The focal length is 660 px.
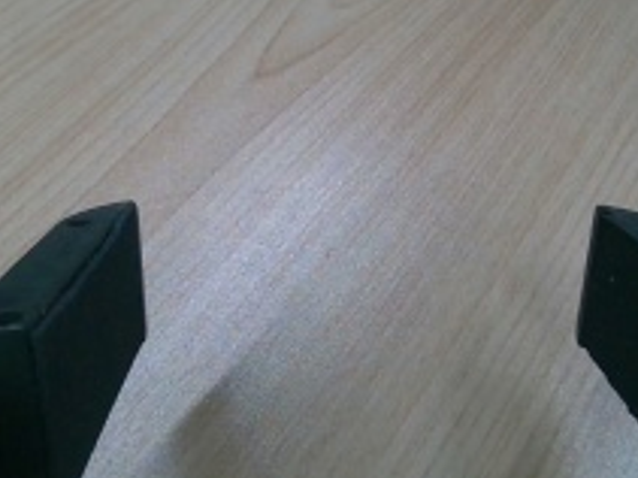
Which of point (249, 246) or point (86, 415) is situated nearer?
point (86, 415)

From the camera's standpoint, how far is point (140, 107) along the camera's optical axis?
15.3 centimetres

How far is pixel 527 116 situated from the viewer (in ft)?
0.488

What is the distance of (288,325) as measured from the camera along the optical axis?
12.4cm

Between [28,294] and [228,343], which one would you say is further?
[228,343]

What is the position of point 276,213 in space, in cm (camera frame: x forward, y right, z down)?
(13.7, -0.9, -0.5)

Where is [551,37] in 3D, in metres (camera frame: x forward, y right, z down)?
(0.161, 0.057, -0.050)

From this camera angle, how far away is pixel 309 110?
5.95 inches

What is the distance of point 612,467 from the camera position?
11.0 centimetres

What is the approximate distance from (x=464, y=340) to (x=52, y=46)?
12.5 centimetres

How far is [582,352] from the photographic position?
0.394 ft

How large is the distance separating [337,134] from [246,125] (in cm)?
2.1

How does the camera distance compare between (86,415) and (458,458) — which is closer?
(86,415)

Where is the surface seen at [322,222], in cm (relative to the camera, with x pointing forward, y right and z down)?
(13.6, 0.0, -0.4)

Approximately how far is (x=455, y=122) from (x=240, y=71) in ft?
0.174

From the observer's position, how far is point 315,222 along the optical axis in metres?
0.136

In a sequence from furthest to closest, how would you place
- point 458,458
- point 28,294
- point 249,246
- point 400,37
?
point 400,37, point 249,246, point 458,458, point 28,294

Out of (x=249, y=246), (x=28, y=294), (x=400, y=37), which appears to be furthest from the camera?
(x=400, y=37)

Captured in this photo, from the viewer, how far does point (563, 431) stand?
11.3 cm

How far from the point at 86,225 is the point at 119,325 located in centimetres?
1.4

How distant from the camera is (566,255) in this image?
0.130m

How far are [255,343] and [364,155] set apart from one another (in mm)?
49
